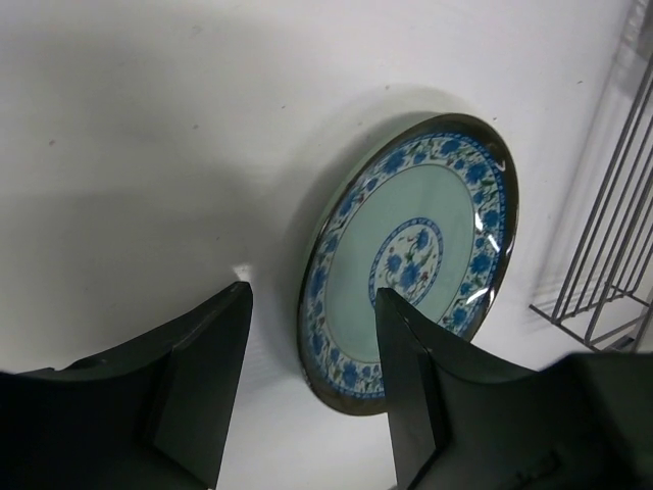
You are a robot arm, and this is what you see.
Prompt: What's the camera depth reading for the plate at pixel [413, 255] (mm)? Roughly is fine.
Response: approx. 203 mm

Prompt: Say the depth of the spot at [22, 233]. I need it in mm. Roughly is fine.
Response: approx. 104 mm

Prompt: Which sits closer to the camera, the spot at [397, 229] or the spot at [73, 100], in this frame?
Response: the spot at [73, 100]

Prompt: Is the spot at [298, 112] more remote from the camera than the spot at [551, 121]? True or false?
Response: false

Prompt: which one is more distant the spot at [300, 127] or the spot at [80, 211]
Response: the spot at [300, 127]

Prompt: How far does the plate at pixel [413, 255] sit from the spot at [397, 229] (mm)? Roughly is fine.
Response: approx. 22 mm

